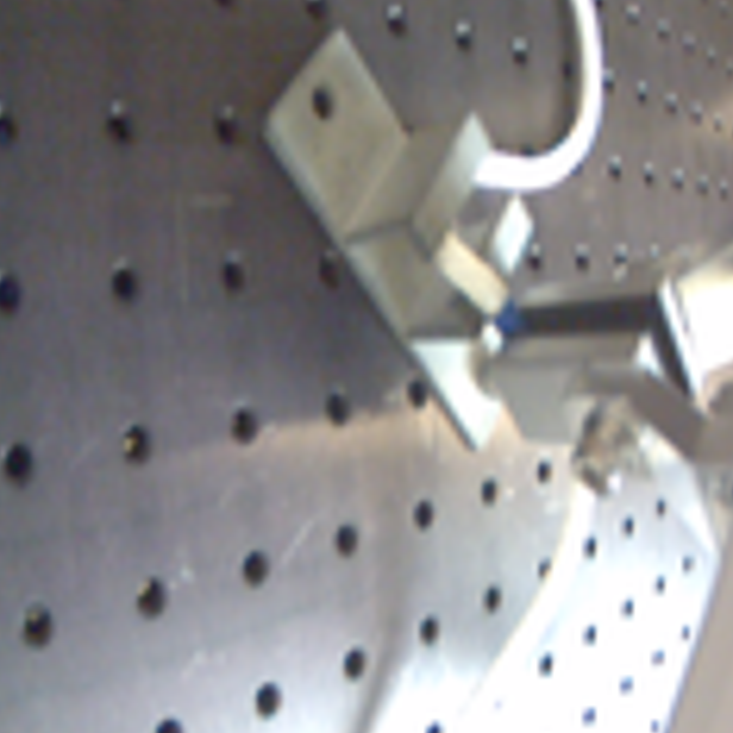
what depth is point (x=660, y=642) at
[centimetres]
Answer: 24.2 cm
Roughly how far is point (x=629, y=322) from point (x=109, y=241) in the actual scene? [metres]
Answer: 0.099 m
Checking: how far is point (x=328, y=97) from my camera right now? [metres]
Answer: 0.147 m
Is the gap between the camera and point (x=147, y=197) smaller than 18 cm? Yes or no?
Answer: Yes
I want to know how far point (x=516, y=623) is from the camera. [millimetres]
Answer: 189 mm
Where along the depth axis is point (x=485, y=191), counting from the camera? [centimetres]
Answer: 17.9 cm
